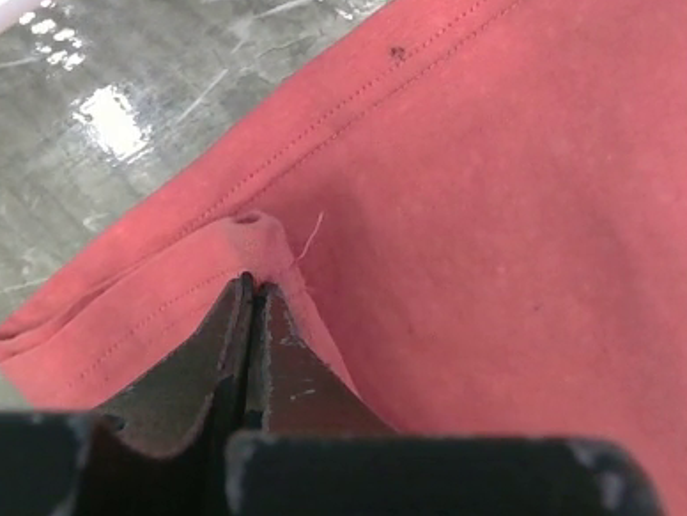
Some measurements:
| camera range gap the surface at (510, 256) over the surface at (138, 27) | 0.028 metres |
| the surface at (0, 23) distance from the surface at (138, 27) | 0.104 metres |
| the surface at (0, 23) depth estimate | 0.085 metres |
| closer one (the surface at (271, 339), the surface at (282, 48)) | The surface at (271, 339) |
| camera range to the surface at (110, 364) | 0.202 metres |
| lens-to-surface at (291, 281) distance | 0.185 metres |
